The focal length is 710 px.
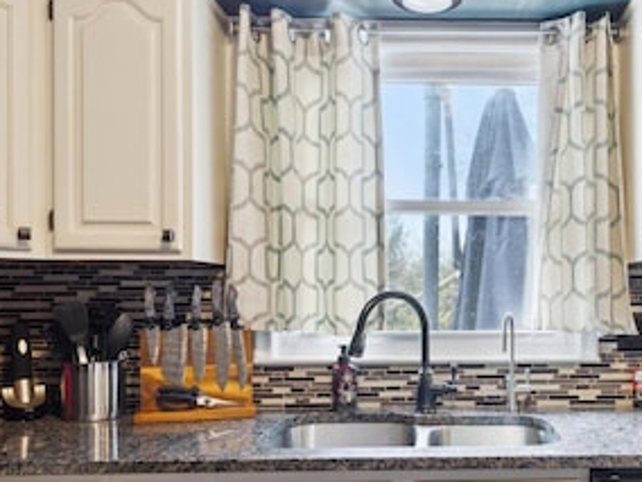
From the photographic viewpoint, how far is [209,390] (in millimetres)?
2144

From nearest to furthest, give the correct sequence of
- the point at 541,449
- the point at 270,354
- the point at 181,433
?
the point at 541,449
the point at 181,433
the point at 270,354

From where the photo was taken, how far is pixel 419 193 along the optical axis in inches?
91.6

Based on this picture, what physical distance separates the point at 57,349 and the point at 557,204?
5.21ft

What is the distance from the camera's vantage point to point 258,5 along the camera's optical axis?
2.32 m

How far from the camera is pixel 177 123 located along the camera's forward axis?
204 cm

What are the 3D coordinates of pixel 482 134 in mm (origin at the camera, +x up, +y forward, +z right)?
(349, 2316, 539)

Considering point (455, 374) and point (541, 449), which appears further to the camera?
point (455, 374)

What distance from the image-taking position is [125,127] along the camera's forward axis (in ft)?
6.72

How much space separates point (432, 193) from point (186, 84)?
805mm

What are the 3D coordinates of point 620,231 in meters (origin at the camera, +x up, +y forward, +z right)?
(0.03, 2.06, 0.92)

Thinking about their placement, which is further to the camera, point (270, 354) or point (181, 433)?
point (270, 354)

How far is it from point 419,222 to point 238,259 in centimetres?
59

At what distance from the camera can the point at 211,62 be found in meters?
2.24

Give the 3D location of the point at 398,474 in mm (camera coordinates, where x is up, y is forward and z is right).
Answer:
(-521, 1539, 175)

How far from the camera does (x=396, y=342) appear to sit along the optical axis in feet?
7.41

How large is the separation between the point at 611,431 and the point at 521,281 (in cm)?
66

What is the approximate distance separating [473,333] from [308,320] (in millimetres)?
523

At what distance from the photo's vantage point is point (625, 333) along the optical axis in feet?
6.71

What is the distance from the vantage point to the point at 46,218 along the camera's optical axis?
2.07 meters

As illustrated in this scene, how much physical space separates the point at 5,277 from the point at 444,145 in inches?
55.6

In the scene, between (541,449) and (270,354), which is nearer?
(541,449)

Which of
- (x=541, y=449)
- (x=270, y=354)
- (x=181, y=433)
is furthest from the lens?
(x=270, y=354)
